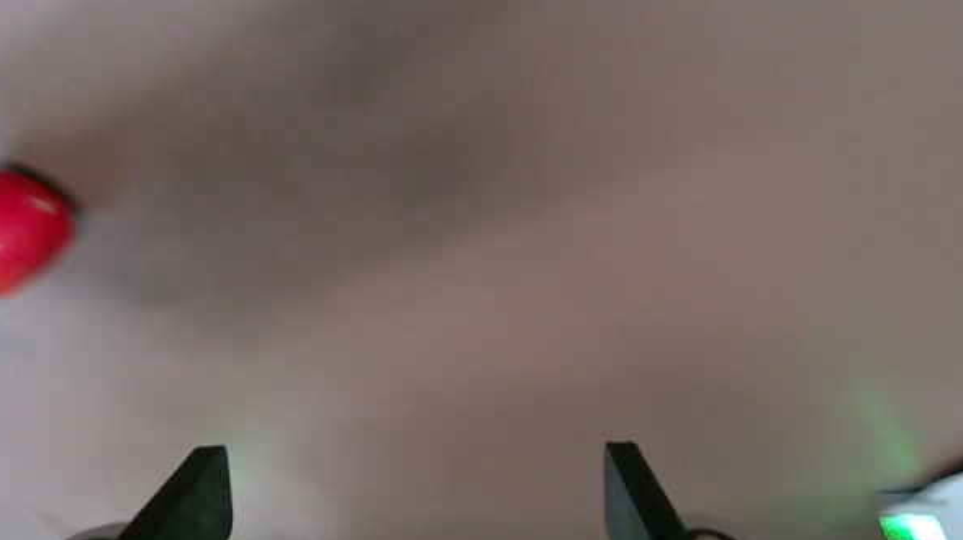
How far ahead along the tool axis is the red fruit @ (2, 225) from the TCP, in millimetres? 211mm
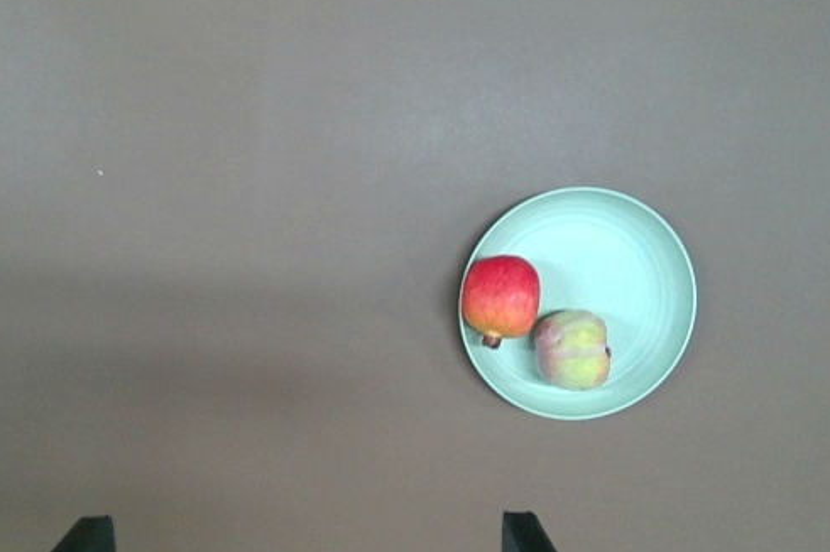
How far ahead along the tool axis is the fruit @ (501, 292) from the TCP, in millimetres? 412mm
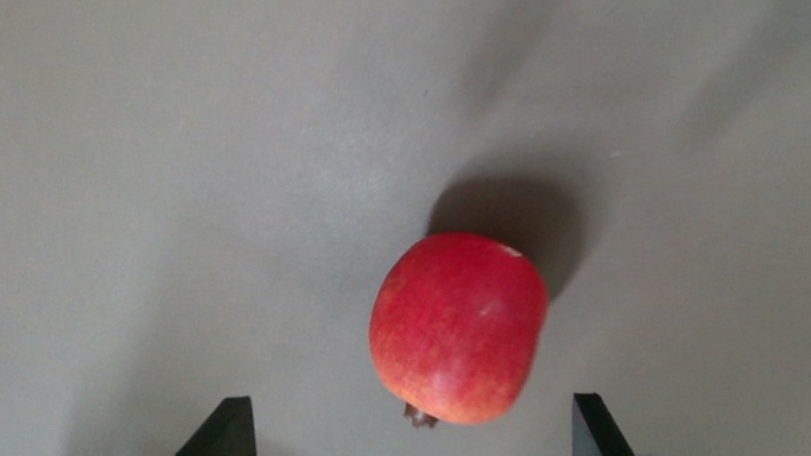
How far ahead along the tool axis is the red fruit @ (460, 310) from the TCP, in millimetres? 39mm
